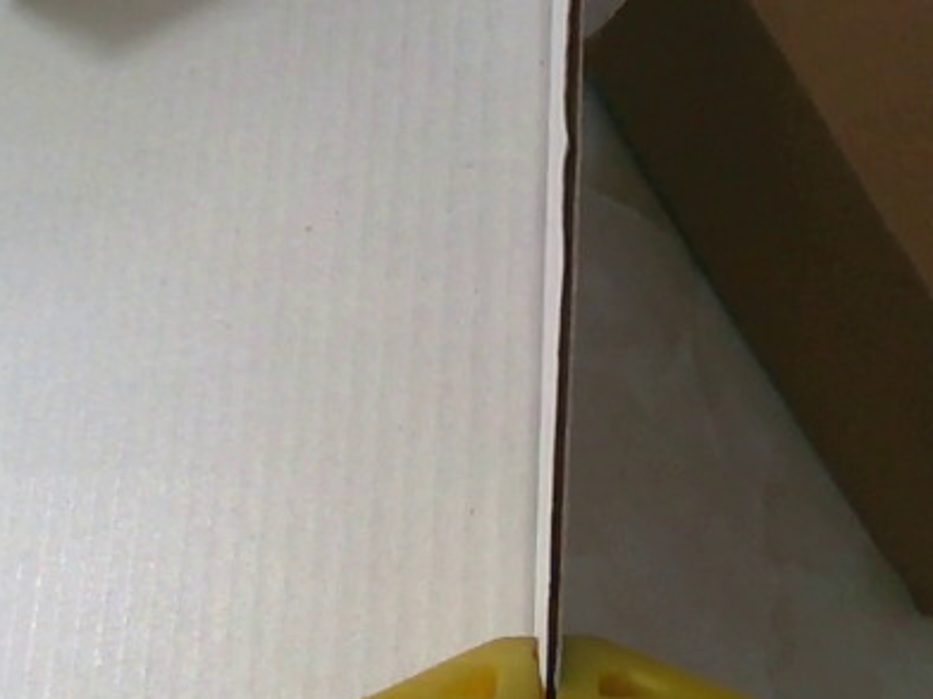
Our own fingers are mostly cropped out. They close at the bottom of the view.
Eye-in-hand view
* **lateral gap from the gripper to the box seen at 199,301:** 5.0 cm left
* **the box seen at 199,301 camera range:** 14.0 cm
* **the box seen at 199,301 vertical offset from gripper line, end-effector frame:** 1.6 cm up
